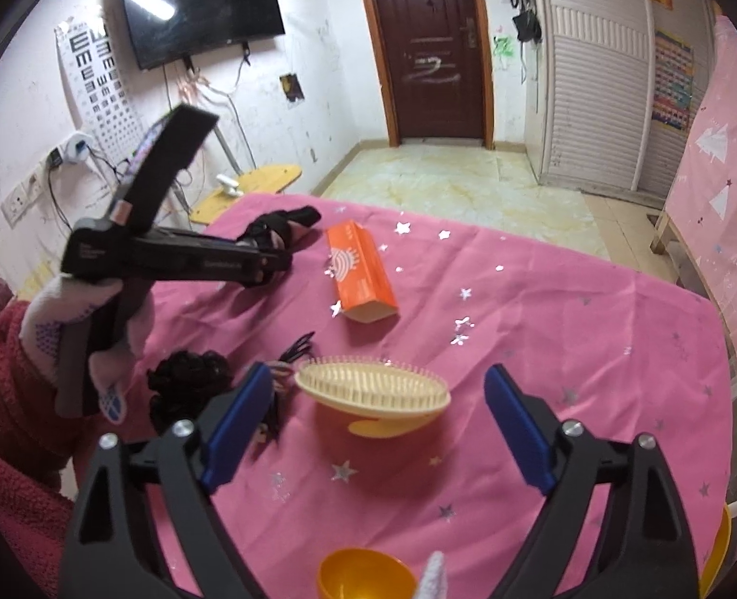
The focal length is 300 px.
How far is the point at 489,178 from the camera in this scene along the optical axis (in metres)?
1.75

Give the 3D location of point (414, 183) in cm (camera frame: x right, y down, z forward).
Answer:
(30.3, -77.5, 185.2)

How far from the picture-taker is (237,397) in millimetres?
85

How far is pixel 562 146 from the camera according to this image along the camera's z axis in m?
1.37

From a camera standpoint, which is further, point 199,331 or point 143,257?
point 199,331

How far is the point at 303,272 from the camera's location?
246 mm

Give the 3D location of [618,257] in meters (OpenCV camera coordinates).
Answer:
(1.276, -0.208, 1.099)

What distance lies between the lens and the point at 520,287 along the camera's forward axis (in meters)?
0.19

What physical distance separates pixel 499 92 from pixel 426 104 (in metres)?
0.62

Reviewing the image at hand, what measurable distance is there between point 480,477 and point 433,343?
0.282 feet

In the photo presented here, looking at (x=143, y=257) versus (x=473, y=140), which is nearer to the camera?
(x=143, y=257)

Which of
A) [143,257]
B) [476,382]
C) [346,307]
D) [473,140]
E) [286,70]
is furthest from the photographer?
[473,140]

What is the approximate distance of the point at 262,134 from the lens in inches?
51.36

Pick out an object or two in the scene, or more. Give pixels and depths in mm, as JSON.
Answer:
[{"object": "plastic brush", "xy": [373, 390], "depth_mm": 122}]

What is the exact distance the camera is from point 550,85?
110.7 cm

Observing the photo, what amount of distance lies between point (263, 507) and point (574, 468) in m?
0.15

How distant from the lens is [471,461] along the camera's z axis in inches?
5.01

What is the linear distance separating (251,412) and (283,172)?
3.331 feet
